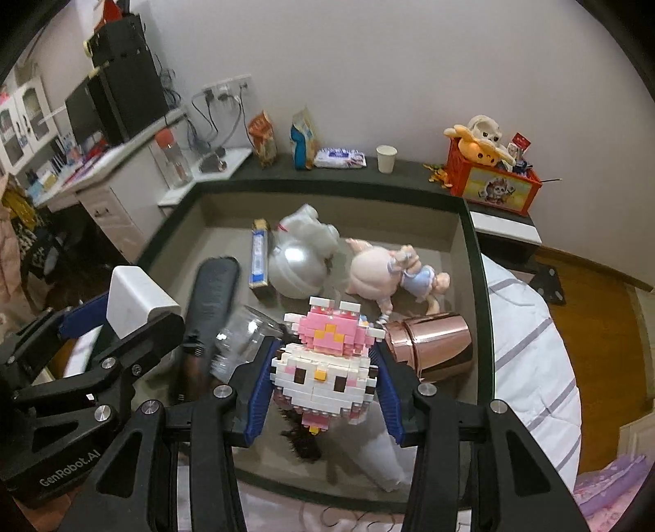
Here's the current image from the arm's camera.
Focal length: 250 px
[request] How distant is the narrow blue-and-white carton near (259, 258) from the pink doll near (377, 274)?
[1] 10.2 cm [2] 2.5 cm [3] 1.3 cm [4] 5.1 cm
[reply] [1]
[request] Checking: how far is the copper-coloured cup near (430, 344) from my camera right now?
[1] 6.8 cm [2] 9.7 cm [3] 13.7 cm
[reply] [3]
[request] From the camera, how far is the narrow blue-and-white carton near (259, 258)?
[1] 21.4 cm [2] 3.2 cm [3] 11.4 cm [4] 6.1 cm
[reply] [1]
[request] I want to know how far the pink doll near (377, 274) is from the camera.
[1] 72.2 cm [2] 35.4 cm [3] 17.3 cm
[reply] [3]
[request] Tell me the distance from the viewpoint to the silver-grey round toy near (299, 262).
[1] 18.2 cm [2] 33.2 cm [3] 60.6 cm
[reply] [1]
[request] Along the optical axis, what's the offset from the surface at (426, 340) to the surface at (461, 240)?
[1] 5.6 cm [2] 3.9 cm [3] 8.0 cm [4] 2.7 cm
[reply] [1]
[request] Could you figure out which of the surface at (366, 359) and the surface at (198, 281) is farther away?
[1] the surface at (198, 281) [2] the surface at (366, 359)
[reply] [1]
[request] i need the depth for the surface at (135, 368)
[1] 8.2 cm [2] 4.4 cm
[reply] [1]
